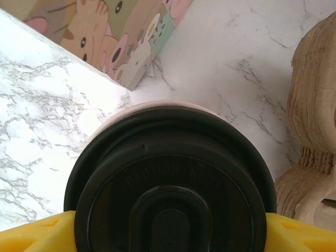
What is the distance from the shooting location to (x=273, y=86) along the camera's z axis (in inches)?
8.56

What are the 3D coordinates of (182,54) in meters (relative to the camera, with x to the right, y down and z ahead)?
(0.013, -0.066, 0.218)

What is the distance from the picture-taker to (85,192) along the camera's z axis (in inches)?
3.11

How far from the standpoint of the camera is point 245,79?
8.57 inches

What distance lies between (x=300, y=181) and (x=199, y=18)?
0.160m

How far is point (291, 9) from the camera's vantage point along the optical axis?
0.215 metres

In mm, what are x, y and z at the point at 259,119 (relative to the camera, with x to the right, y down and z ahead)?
(85, -6, 219)

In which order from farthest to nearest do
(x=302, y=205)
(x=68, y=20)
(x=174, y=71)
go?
(x=174, y=71)
(x=302, y=205)
(x=68, y=20)

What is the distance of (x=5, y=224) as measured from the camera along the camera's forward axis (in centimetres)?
22.7

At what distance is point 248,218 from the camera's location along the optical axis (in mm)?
81

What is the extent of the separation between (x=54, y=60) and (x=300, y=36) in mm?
226

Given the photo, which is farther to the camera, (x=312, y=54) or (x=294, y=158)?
(x=294, y=158)

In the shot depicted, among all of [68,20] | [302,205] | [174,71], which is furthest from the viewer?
[174,71]

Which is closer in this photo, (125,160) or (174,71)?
(125,160)

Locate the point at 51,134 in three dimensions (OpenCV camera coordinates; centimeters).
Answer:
(-11.0, 0.8, 22.3)

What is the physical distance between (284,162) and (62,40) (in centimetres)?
21.3

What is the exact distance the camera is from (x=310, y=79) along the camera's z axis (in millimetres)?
149

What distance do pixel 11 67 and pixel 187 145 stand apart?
0.219 meters

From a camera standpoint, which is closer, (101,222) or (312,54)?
(101,222)

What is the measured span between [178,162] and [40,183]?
19.9 centimetres

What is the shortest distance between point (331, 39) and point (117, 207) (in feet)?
0.486

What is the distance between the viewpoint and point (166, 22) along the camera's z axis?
185 millimetres

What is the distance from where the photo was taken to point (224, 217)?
0.266ft
